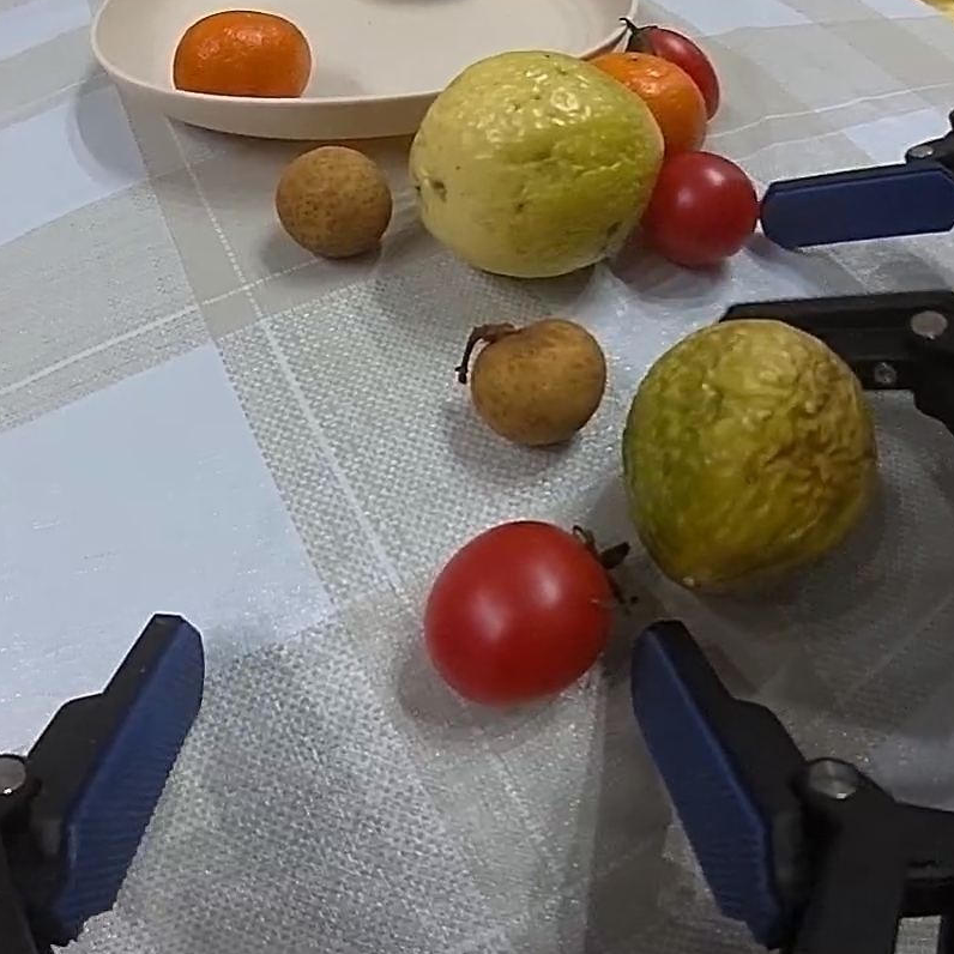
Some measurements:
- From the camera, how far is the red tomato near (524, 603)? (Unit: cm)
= 13.2
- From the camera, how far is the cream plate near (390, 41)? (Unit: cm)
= 29.9
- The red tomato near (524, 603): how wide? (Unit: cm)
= 3.7
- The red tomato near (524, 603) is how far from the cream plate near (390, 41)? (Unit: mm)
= 268
